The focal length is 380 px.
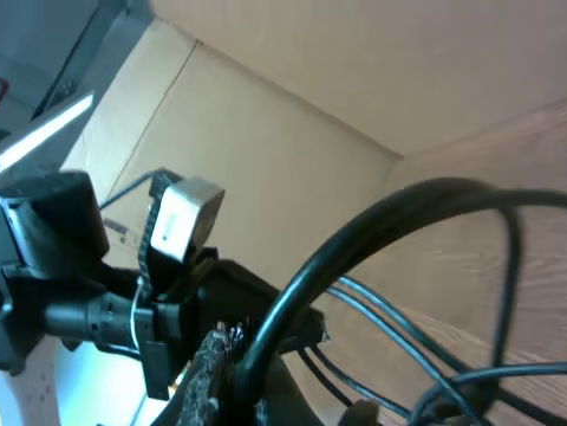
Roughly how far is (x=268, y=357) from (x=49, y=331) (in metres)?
0.253

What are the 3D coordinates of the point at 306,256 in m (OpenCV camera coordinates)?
(0.061, 0.119, 1.077)

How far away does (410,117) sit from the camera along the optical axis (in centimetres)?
83.1

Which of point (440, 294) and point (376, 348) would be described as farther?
point (376, 348)

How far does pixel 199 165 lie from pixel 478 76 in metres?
0.674

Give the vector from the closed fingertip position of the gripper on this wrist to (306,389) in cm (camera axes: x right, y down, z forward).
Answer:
(6.4, 40.7, 87.3)

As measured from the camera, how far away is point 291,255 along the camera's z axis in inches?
42.05

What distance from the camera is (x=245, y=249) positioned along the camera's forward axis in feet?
3.413

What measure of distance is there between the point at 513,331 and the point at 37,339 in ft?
1.749

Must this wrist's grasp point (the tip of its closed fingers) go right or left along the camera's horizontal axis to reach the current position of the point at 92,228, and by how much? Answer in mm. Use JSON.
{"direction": "left", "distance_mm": 119}

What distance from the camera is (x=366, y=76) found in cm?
75.2

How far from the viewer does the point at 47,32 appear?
292.8 cm

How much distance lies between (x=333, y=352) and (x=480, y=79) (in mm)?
648

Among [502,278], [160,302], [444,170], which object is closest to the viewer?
[160,302]

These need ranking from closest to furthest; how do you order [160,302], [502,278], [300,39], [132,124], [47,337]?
[160,302]
[47,337]
[502,278]
[300,39]
[132,124]

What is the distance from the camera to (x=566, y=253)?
49.6cm

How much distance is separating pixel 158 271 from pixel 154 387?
68mm

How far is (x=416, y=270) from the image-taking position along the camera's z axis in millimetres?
776

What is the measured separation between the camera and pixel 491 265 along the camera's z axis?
59.9cm

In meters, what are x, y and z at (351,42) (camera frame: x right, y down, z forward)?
(0.115, -0.294, 0.669)

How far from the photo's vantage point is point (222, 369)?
72mm

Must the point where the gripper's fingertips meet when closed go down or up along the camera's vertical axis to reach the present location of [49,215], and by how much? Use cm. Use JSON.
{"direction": "up", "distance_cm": 3.3}

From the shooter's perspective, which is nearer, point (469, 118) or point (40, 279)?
point (40, 279)

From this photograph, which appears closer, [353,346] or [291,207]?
[353,346]

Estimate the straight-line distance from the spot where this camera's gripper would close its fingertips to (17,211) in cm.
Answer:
19.9

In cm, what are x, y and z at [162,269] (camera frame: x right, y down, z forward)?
(-7.6, 3.5, 23.5)

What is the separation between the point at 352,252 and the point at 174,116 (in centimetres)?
102.6
